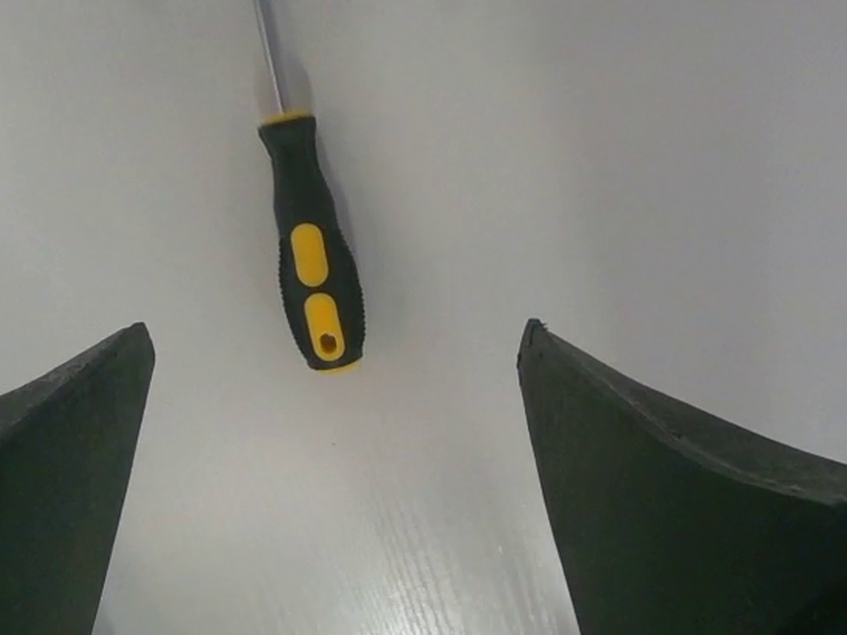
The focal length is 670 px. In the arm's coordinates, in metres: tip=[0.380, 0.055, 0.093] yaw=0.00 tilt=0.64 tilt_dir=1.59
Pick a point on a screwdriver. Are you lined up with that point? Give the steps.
Screwdriver: pixel (319, 278)
Spot straight below the gripper: (338, 269)
Gap right in the picture ≈ -0.006 m
Gap up in the picture ≈ -0.002 m
Picture right, in the arm's axes = (cos(yaw), sin(yaw)) = (cos(0.00), sin(0.00)) = (1.000, 0.000)
Picture up, in the arm's axes = (-sin(yaw), cos(yaw)) = (0.000, 1.000)
Move = gap right × picture right + gap up × picture up = -0.006 × (1.000, 0.000) + (-0.002) × (0.000, 1.000) = (-0.006, -0.002) m
Target = tip + move = (0.380, 0.055) + (-0.006, -0.002) = (0.374, 0.053) m
Distance to move = √((-0.006)² + (-0.002)²) = 0.006 m
Lined up (within 0.02 m)? 0.006 < 0.02, so yes
